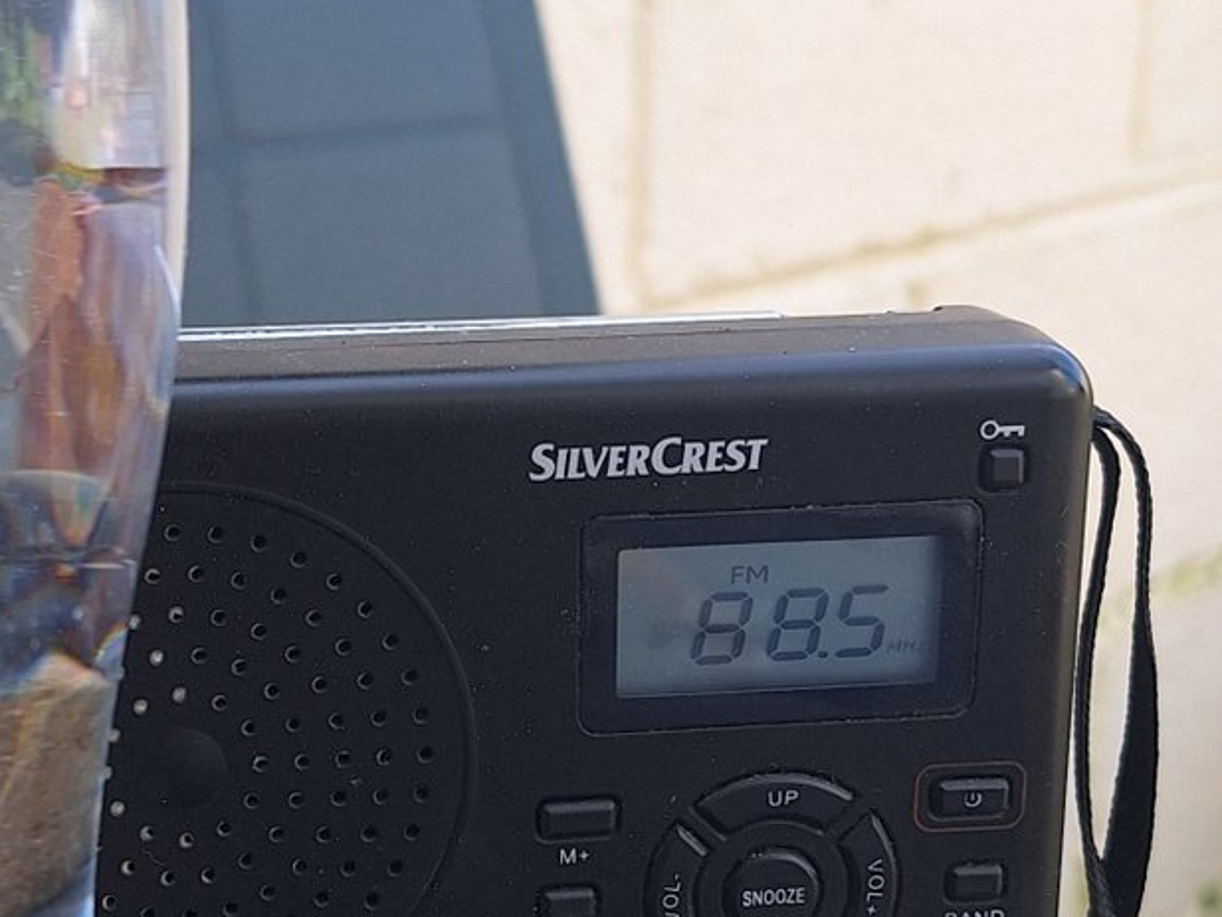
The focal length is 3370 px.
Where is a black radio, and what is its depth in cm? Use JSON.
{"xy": [591, 712], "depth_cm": 33.8}
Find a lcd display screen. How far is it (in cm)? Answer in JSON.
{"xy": [779, 612], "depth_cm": 34.0}
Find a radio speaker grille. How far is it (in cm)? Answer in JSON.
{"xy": [268, 765], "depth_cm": 33.5}
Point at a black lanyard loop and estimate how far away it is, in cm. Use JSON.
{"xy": [1104, 894], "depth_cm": 37.3}
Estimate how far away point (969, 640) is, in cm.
34.3
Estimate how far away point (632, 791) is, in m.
0.339
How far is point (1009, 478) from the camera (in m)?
0.339
